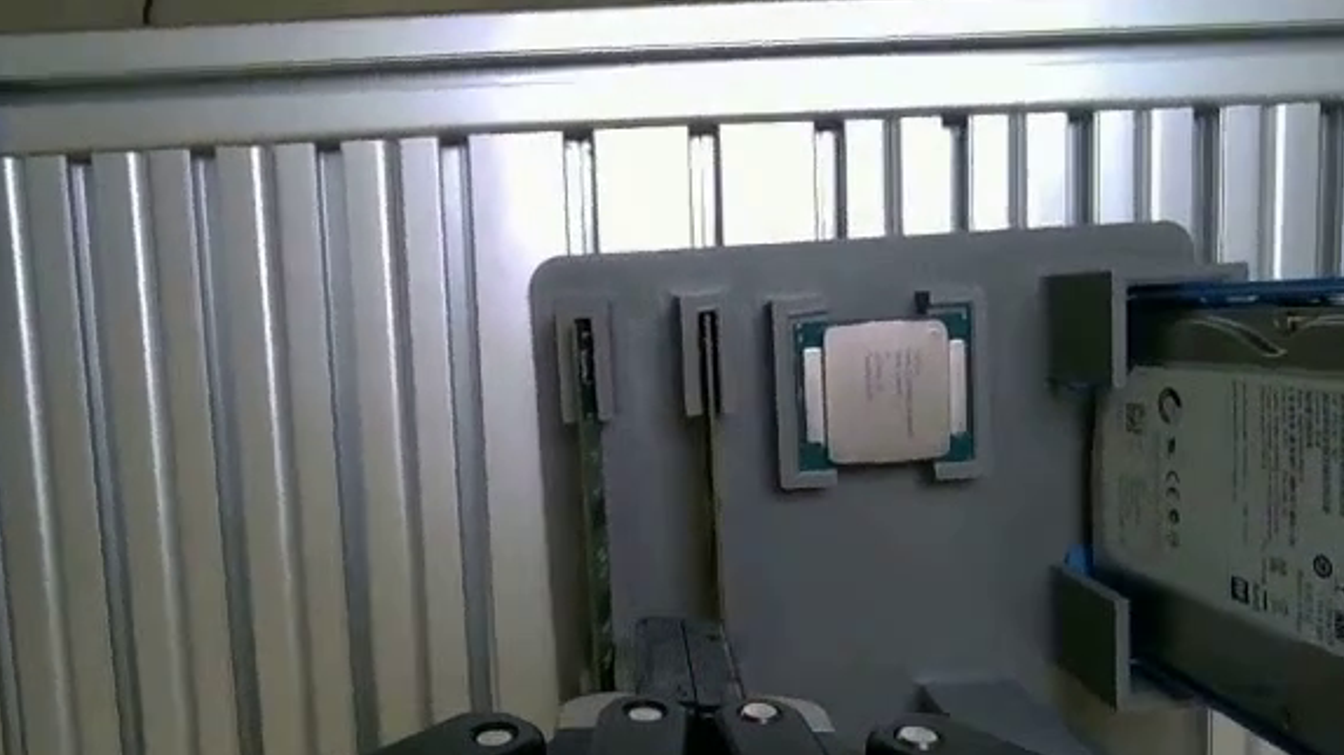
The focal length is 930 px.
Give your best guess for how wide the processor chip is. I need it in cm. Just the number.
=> 3.8
